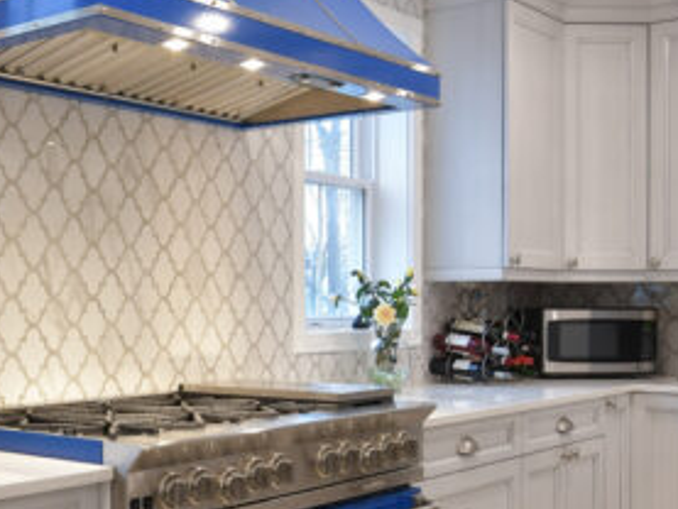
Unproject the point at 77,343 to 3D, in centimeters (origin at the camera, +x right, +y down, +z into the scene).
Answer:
(-73, 25, 303)

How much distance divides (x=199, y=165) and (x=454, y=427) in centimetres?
115

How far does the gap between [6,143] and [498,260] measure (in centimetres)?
237

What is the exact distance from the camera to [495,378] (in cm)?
493

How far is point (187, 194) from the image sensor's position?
3512mm

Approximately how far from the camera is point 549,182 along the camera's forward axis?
4910 millimetres

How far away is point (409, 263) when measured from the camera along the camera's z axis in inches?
185

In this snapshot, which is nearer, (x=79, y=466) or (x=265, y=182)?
(x=79, y=466)

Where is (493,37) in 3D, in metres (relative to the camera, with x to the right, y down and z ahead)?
(0.59, -0.85, 4.69)

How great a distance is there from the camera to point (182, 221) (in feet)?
11.4

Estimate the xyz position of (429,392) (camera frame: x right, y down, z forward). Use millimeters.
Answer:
(327, 526, 4287)

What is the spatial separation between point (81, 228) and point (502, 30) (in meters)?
2.24

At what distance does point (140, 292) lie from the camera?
10.8 ft

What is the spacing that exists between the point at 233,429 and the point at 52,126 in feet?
3.47

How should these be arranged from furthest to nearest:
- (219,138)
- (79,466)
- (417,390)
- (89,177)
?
(417,390)
(219,138)
(89,177)
(79,466)

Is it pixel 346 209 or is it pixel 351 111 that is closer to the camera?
pixel 351 111

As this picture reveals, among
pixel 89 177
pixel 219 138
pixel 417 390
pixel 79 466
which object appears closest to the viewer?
pixel 79 466

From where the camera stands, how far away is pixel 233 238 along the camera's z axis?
12.2ft

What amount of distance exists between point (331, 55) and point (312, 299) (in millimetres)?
1549

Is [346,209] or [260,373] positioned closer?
[260,373]

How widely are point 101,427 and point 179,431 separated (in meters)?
0.19

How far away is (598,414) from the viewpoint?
15.1 feet

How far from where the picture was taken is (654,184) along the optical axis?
5.12m
